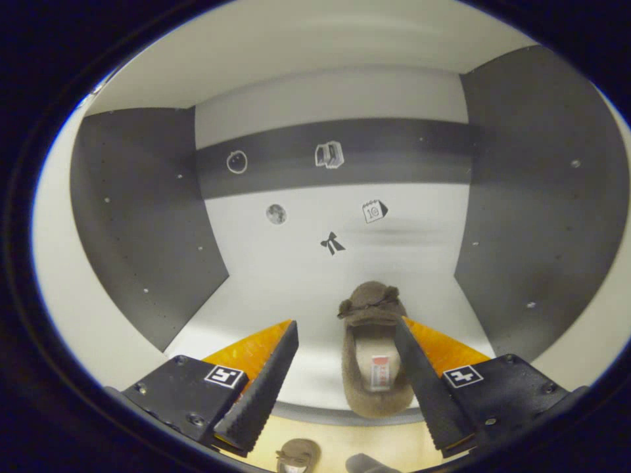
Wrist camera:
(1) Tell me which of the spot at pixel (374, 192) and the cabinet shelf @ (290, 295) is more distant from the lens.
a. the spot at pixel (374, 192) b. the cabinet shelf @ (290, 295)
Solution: b. the cabinet shelf @ (290, 295)
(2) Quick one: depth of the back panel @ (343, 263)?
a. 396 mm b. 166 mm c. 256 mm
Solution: a. 396 mm
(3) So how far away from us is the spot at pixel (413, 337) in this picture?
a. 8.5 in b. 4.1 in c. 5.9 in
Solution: b. 4.1 in
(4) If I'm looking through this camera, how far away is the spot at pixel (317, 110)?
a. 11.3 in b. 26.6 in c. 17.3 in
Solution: a. 11.3 in
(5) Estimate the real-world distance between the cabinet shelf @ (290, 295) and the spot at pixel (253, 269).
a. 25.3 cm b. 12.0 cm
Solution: b. 12.0 cm
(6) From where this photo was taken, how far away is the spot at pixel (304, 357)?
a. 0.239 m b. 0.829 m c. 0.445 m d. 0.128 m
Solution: a. 0.239 m
